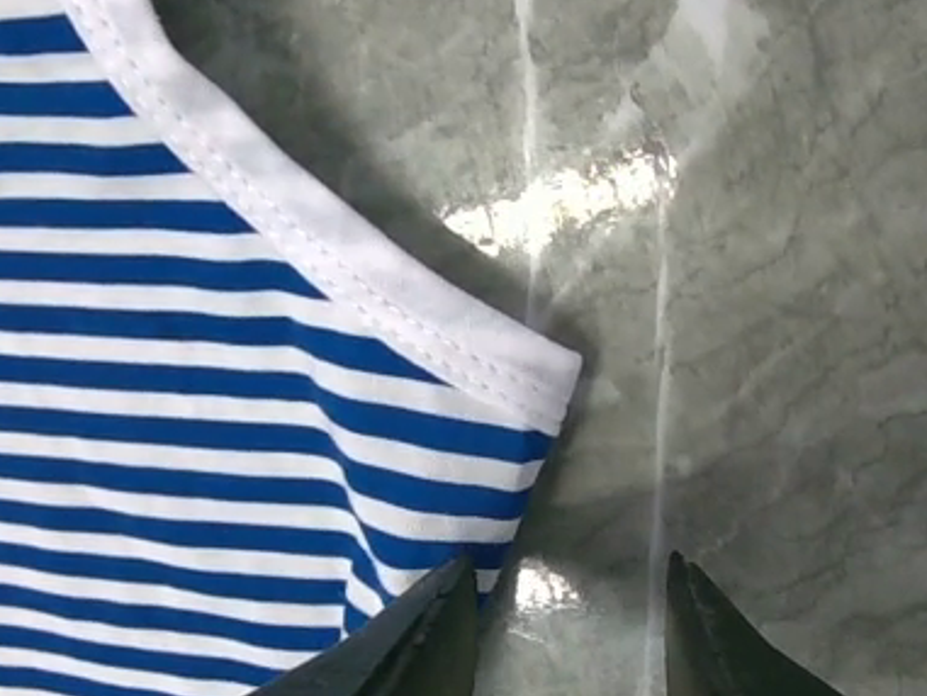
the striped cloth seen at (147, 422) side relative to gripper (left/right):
Left
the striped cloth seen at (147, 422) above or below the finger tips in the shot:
Above
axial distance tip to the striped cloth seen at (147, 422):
3 centimetres
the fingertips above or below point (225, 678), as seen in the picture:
Above
